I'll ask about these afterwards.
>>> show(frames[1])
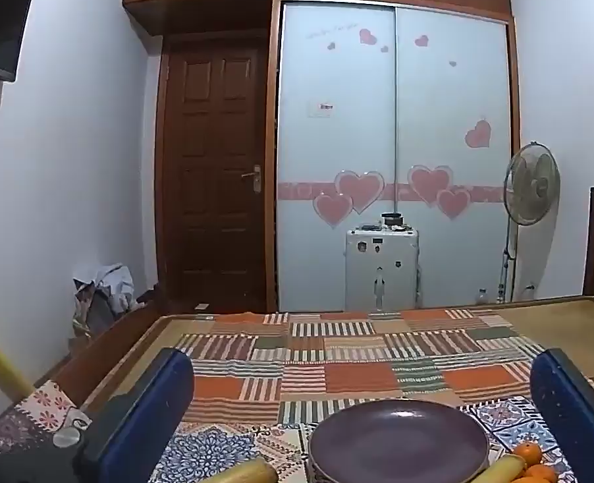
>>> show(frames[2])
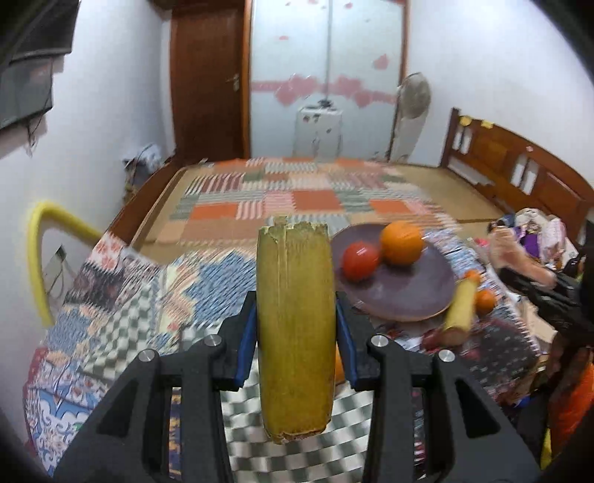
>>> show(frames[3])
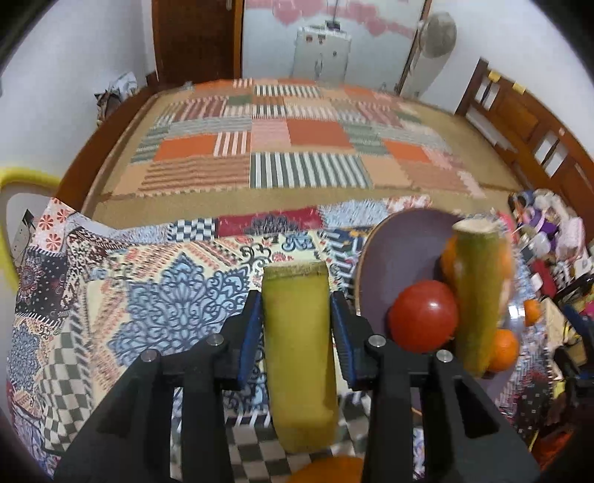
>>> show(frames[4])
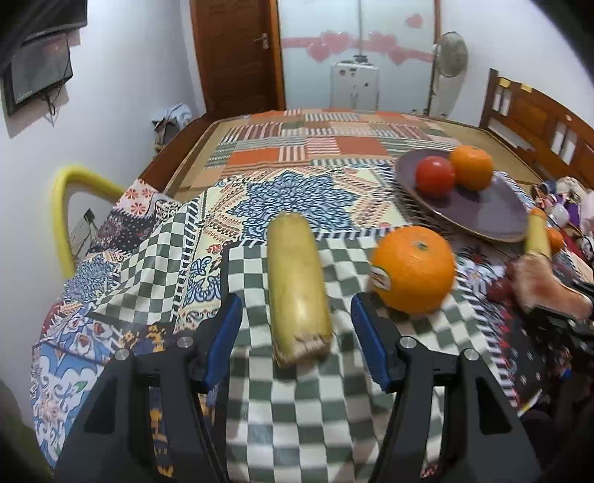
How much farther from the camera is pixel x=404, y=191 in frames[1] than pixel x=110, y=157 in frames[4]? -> 1.38 m.
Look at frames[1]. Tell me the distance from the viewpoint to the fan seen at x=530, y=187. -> Approx. 1.77 m.
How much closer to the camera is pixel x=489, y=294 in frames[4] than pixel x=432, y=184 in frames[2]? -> 1.04 m.
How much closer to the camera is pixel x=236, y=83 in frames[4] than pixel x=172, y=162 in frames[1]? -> 0.83 m.
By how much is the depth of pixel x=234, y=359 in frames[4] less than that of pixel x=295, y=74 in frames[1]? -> 2.13 m.
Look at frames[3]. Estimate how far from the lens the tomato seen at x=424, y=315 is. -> Approx. 0.12 m.
